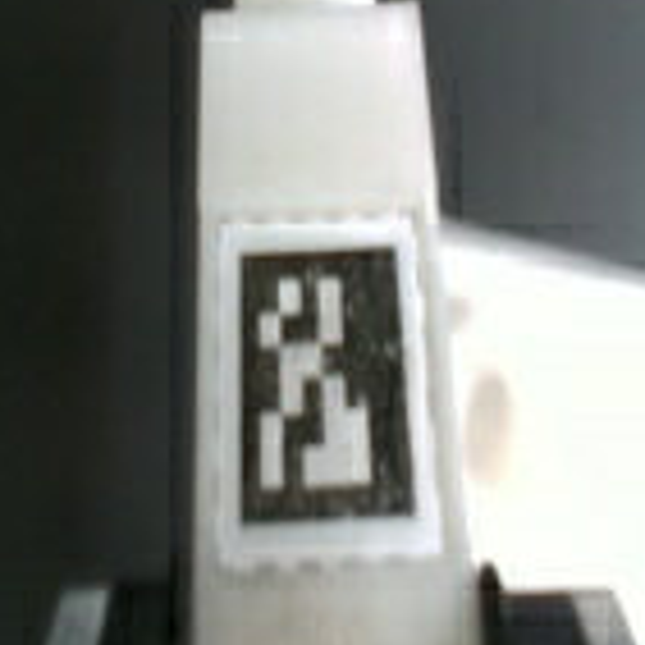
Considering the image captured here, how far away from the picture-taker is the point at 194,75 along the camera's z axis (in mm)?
206

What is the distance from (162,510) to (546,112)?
5.08 inches

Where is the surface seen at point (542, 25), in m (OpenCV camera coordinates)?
(0.065, -0.050, 0.217)

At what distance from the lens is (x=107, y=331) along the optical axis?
202 mm

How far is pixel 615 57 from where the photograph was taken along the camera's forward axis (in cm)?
21.8

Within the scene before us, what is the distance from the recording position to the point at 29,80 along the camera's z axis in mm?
201

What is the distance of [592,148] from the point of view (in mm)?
217

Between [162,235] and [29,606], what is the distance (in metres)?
0.068

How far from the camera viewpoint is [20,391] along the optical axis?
0.199 m

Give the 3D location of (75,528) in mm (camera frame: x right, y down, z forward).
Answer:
(-69, 32, 200)

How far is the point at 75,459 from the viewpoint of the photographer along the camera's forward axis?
0.200m

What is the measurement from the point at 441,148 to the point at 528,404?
0.166ft

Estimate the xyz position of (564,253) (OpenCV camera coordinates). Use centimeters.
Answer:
(7.0, -1.1, 21.4)

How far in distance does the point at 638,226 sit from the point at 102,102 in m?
0.158

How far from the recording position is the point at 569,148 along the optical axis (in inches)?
8.51

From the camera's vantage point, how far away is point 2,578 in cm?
19.7

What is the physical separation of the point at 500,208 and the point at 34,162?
0.135 meters

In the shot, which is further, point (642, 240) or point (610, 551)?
point (642, 240)
